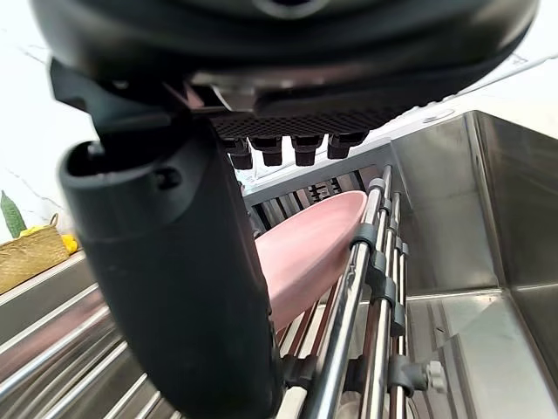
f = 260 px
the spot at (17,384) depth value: 148 mm
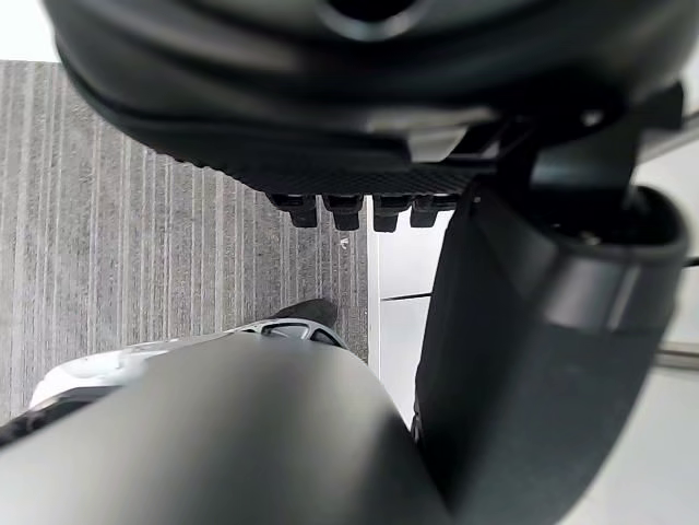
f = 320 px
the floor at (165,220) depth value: 573 mm
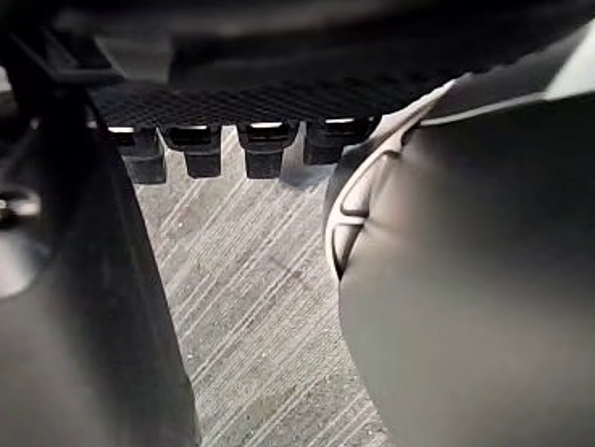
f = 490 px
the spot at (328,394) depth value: 609 mm
